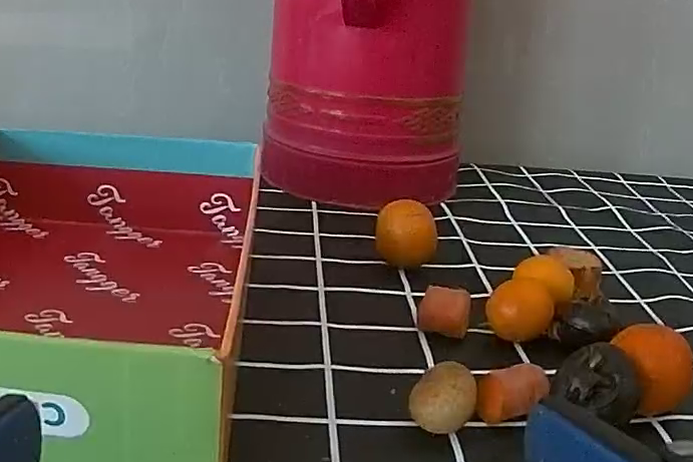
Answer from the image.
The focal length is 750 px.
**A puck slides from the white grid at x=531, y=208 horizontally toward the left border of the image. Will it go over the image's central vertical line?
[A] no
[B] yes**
B

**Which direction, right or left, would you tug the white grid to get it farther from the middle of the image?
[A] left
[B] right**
B

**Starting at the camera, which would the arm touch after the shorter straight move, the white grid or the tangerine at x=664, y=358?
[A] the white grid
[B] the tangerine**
B

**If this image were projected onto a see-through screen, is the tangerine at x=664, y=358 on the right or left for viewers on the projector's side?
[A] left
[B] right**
B

